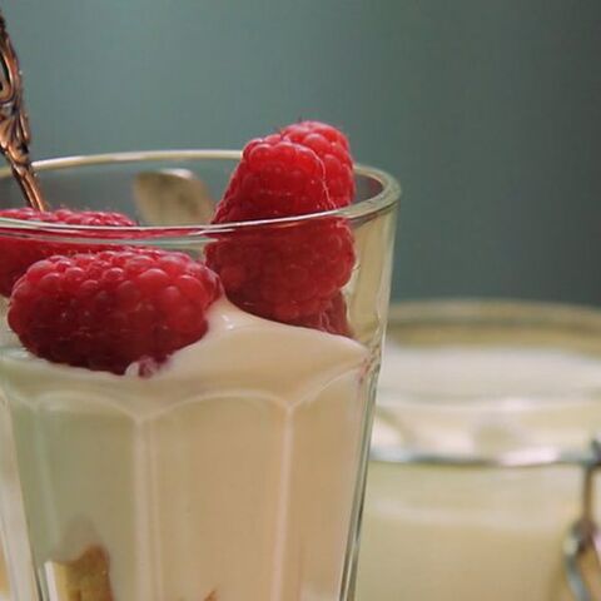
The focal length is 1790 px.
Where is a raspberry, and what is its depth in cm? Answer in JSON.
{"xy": [113, 307], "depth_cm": 23.3}
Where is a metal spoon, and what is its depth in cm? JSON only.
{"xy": [173, 198], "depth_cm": 29.1}
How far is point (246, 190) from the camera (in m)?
0.246
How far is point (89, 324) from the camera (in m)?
0.234
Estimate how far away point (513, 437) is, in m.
0.355
